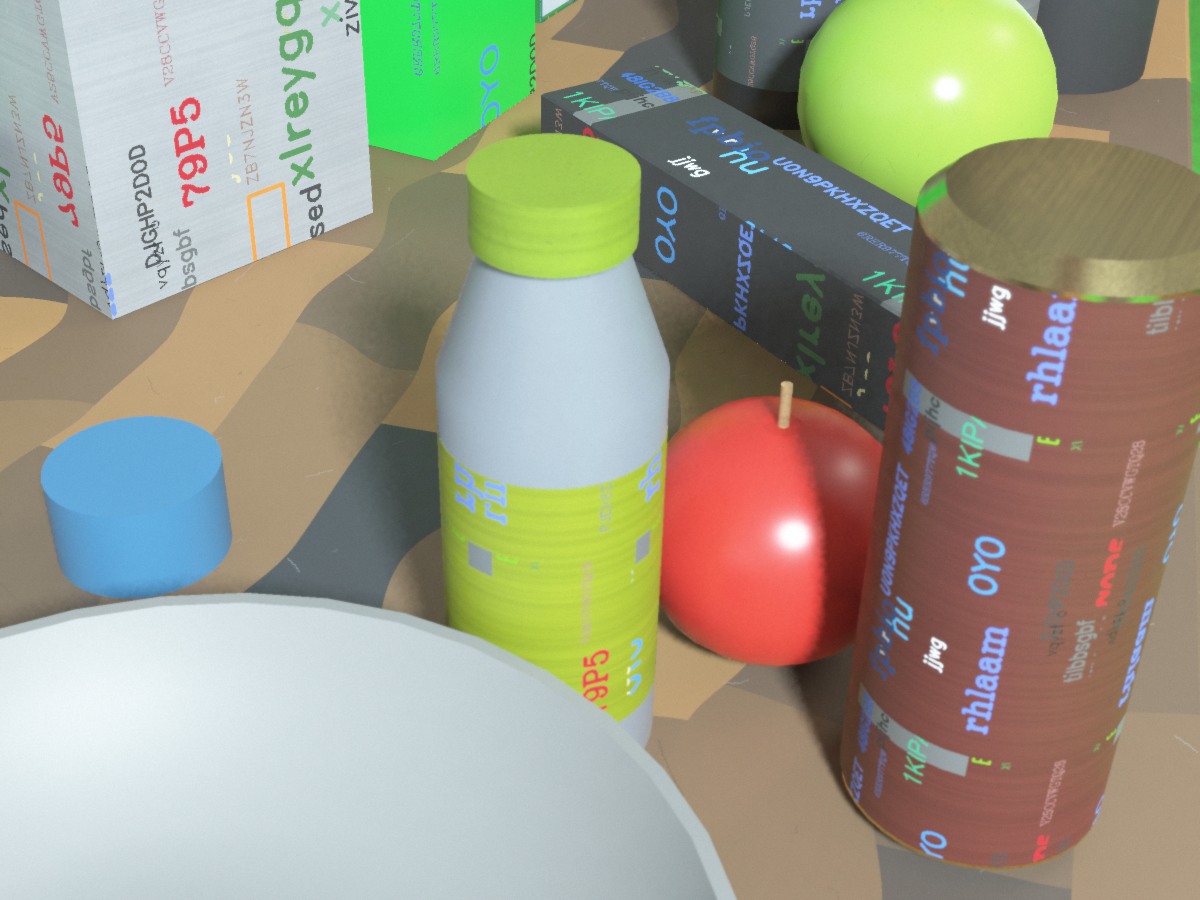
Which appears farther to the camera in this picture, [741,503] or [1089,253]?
[741,503]

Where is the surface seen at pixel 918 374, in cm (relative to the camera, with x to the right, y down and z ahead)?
(5.3, -1.3, 27.7)

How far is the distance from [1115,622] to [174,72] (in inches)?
12.26

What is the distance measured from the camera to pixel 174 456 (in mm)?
394

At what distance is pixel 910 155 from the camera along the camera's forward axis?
0.513m

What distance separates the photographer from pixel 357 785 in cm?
31.8

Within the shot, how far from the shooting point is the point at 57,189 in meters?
0.482

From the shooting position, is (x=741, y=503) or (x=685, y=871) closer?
(x=685, y=871)

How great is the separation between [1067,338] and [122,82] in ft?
0.994

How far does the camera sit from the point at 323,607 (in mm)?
323

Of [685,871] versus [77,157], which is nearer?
[685,871]

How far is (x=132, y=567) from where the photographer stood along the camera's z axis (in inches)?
15.07

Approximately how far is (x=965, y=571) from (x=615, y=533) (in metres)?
0.064

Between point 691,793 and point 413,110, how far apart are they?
1.037 feet

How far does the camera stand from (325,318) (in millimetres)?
496

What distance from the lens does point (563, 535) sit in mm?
303

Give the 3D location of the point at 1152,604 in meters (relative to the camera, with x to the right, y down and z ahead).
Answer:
(0.099, 0.028, 0.297)
